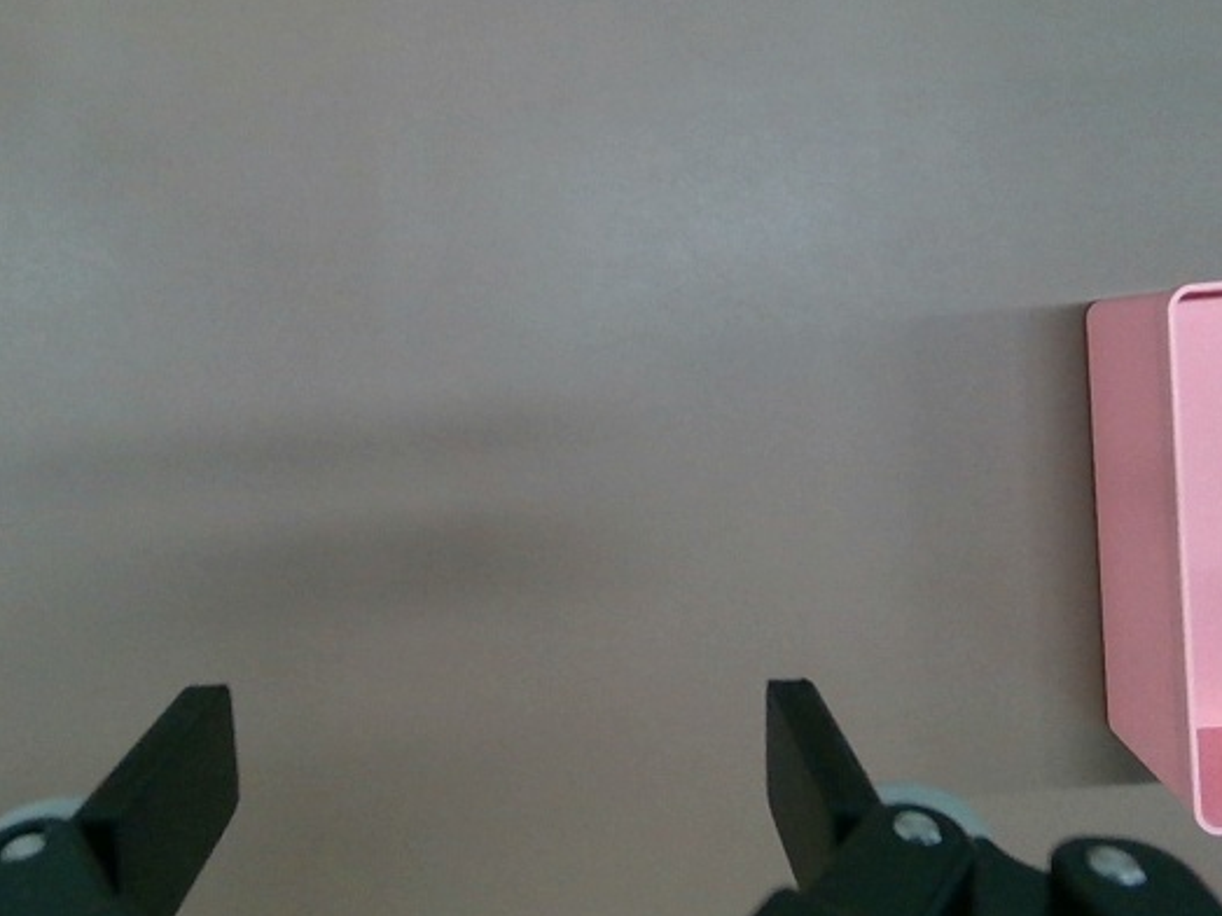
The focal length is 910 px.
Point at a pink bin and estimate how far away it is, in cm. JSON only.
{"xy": [1169, 674], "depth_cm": 53.5}
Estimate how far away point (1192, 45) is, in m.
0.592
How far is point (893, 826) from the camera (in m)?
0.105
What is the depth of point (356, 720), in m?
0.627
